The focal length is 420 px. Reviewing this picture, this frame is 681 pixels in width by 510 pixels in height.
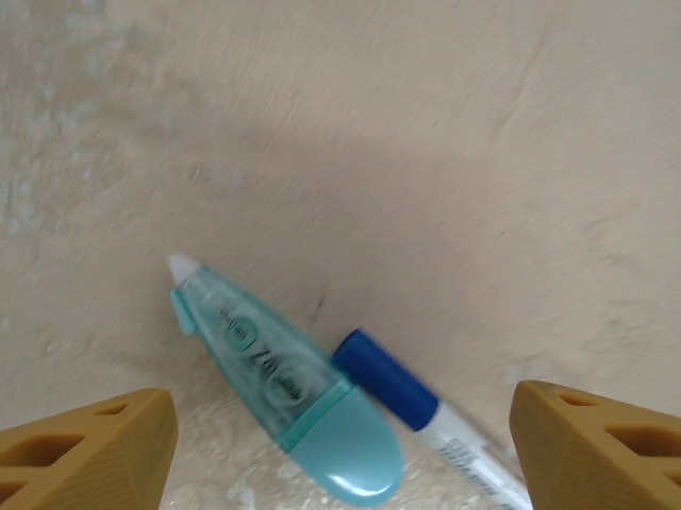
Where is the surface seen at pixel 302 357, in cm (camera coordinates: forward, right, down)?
(11.9, -1.0, 2.9)

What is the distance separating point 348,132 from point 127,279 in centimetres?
8.6

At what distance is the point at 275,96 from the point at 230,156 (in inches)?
1.03

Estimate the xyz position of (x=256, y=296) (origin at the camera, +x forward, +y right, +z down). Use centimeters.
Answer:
(13.3, -2.5, 1.3)

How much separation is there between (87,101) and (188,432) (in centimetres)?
11.0

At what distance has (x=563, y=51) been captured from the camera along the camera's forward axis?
0.516 feet

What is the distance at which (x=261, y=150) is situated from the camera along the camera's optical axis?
138mm

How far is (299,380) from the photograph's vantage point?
11.6 centimetres

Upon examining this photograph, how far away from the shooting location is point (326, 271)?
0.448 ft

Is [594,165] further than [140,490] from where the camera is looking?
Yes

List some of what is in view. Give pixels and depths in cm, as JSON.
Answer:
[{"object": "blue-capped white marker", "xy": [388, 379], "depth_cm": 12.2}]

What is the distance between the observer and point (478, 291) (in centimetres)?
14.2

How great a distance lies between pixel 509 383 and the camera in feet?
0.460

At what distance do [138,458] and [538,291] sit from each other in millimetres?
130

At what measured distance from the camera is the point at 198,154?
13.6 centimetres

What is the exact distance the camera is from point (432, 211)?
14.4 cm

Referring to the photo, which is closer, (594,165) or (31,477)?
(31,477)

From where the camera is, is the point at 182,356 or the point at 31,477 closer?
the point at 31,477
